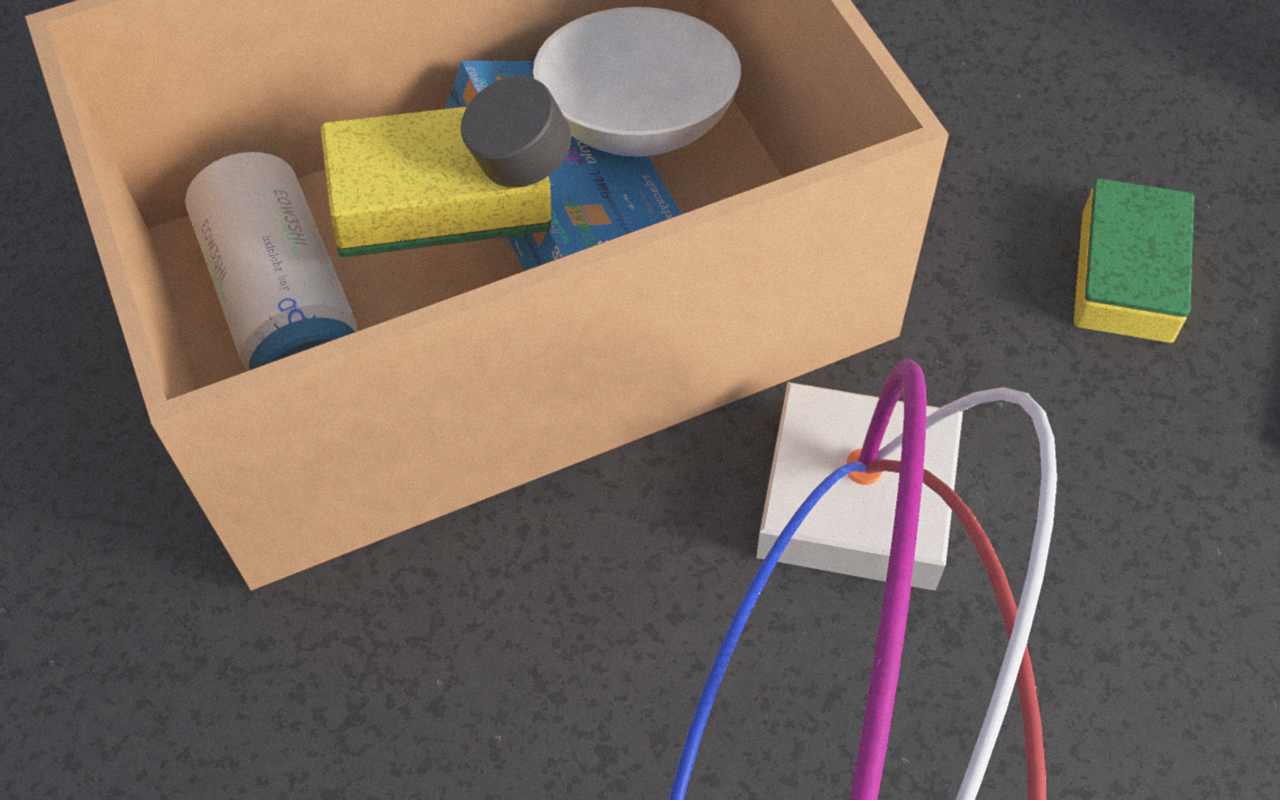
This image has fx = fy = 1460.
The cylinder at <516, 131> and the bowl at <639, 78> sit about 170mm from each other.
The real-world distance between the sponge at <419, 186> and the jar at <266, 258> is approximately 99mm.
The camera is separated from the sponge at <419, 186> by 744mm.
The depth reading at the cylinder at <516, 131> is 720mm.
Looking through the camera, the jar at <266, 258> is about 779mm away.
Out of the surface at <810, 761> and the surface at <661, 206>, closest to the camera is the surface at <810, 761>.
